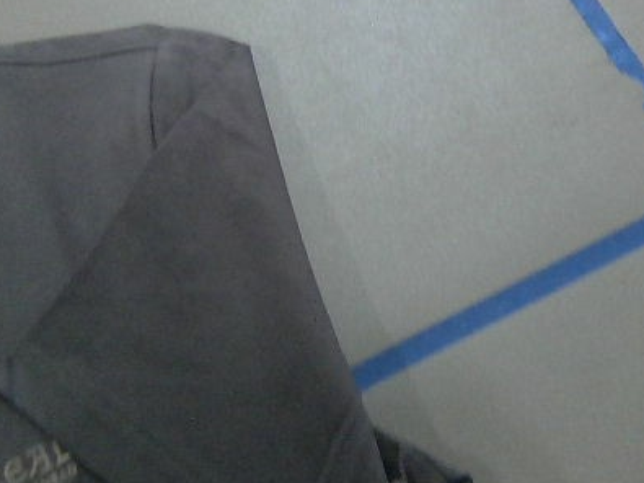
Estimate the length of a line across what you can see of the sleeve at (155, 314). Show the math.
Actual size ≈ 13.0 cm
Edge pixels: (1, 364), (308, 265)
Apparent size = √((308 − 1)² + (364 − 265)²) = 323 px
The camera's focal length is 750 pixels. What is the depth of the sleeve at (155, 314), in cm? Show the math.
Distance = focal length × actual size / apparent size = 750 × 13.0 / 323 = 30.2 cm
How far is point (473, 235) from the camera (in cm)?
30.4
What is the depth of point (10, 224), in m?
0.33
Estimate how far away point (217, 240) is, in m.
0.31
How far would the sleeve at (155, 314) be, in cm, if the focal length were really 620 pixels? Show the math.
Distance = focal length × actual size / apparent size = 620 × 13.0 / 323 = 25.0 cm
